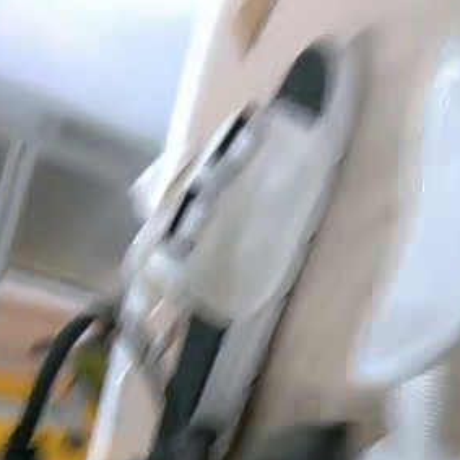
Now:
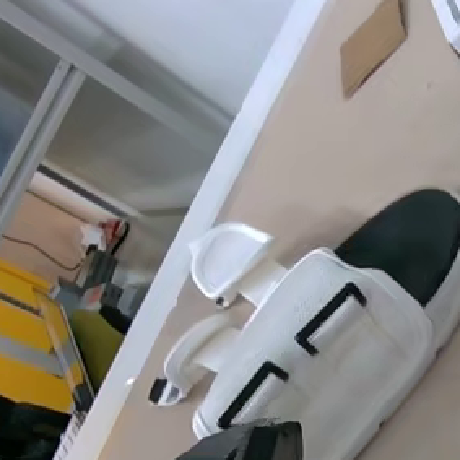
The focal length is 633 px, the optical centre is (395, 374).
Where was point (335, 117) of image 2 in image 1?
[248, 77]
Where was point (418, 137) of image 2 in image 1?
[307, 47]
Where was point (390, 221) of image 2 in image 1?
[285, 92]
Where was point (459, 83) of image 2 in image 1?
out of view
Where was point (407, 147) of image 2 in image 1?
[300, 58]
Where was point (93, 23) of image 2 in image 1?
[36, 99]
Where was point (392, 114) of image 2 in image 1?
[287, 45]
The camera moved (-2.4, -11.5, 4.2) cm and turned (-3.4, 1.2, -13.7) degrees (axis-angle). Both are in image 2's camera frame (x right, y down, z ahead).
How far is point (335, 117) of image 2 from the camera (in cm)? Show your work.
In image 1: (248, 77)
Lens distortion: small
Without the rotation = (248, 77) rotated by (3.4, -1.2, 13.7) degrees = (311, -1)
Parallax in y = -1 - 117 = -118 px
Pixels from centre = -1 - 374 = -375 px
Depth = (focal length * move down - pixels from centre * move ahead) / parallax = (633 * (-11.5) - (-375) * 4.2) / (-118) = (-7279.5 - (-1575)) / (-118) = -5704.5 / (-118) = 48.3 cm
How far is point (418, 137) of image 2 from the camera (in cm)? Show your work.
In image 1: (307, 47)
Lens distortion: small
Without the rotation = (307, 47) rotated by (3.4, -1.2, 13.7) degrees = (378, -16)
Parallax in y = -16 - 137 = -153 px
Pixels from centre = -16 - 374 = -390 px
Depth = (focal length * move down - pixels from centre * move ahead) / parallax = (633 * (-11.5) - (-390) * 4.2) / (-153) = (-7279.5 - (-1638)) / (-153) = -5641.5 / (-153) = 36.9 cm
